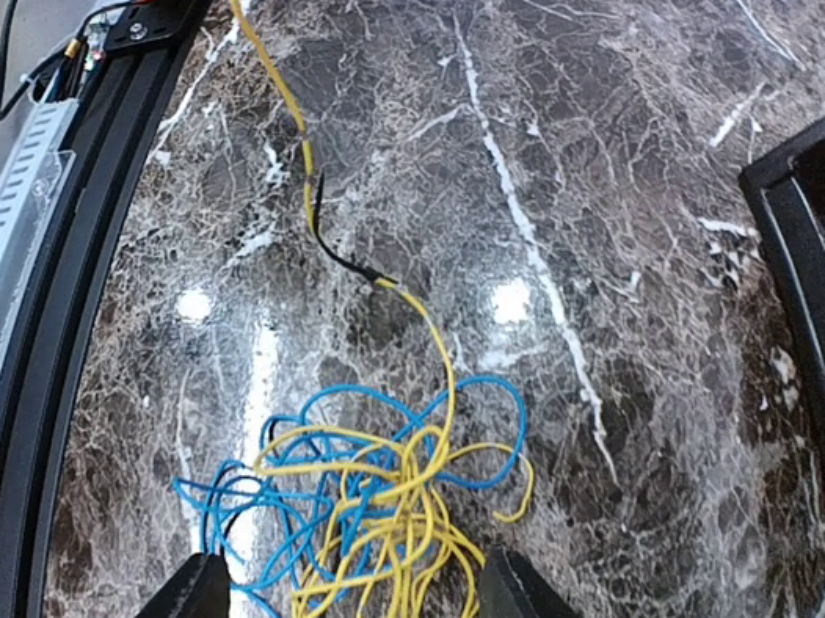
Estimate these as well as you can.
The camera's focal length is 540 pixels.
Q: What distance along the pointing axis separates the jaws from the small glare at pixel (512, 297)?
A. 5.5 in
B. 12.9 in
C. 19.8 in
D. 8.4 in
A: A
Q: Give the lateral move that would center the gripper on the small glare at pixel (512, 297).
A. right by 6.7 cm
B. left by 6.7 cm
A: A
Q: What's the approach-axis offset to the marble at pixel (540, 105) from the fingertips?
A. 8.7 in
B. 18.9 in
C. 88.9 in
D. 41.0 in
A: A
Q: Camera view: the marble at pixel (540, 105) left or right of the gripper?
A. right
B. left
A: A
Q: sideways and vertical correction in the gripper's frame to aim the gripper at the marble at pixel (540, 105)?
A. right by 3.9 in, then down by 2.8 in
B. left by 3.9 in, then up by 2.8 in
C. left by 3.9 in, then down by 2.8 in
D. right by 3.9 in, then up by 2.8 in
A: D
